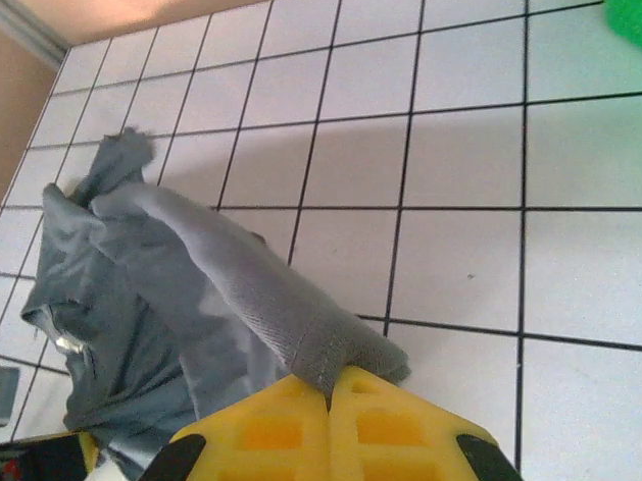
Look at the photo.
Going straight from the surface at <217, 177> to the surface at <184, 145> covers 8.0 cm.
Seen from the camera, the surface at <184, 145> lies at a depth of 49.5 cm.
Seen from the camera, the surface at <121, 84> lies further off than the surface at <325, 59> by about 13.7 cm.
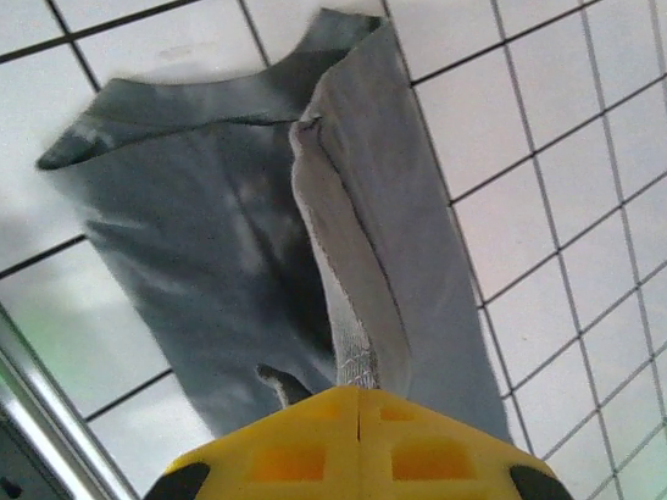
Going straight from the surface at <628, 357> to the surface at <448, 139> covers 35.2 cm.
Seen from the camera, the surface at <65, 155> lies at a depth of 26.4 cm.
Seen from the camera, the surface at <448, 139> lies further off than the surface at <351, 428> by about 30.3 cm.
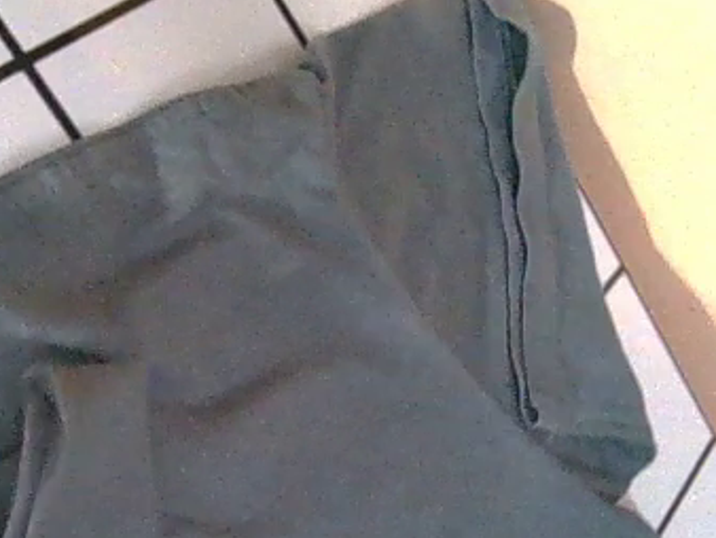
Going straight from the surface at <602, 513> to the surface at <397, 276> covers 14.1 cm.
Seen from the camera, the surface at <674, 418> lies at a depth of 41.0 cm.
